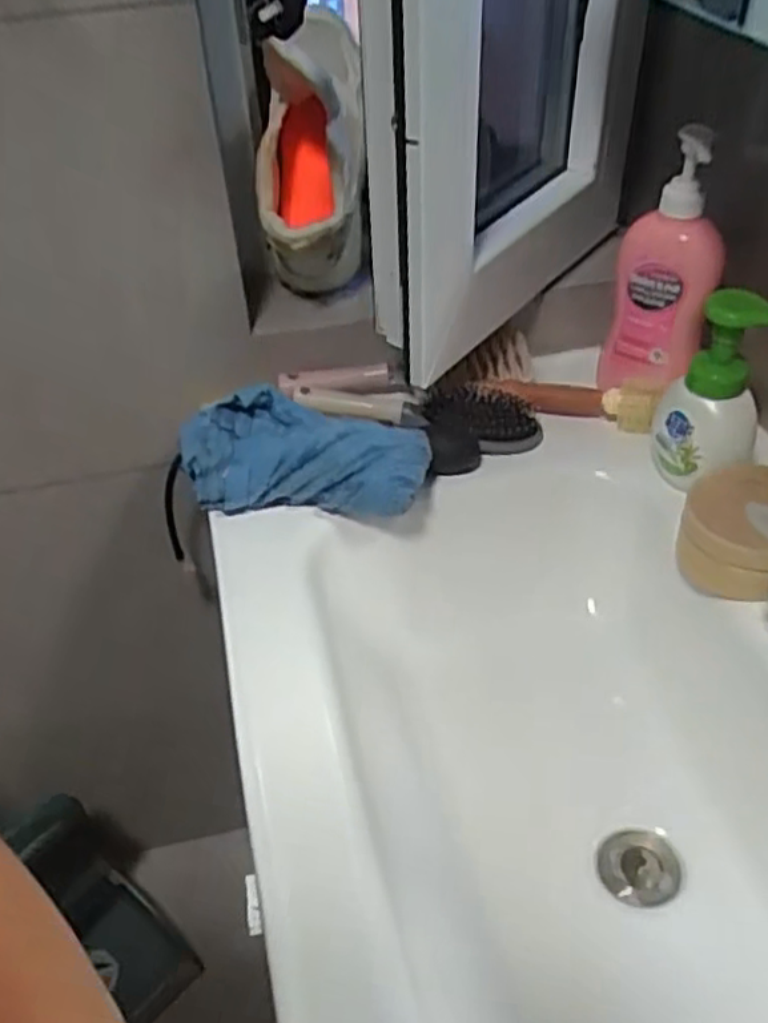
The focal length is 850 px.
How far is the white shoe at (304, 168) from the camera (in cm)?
74.6
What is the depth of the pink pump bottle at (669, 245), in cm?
72.5
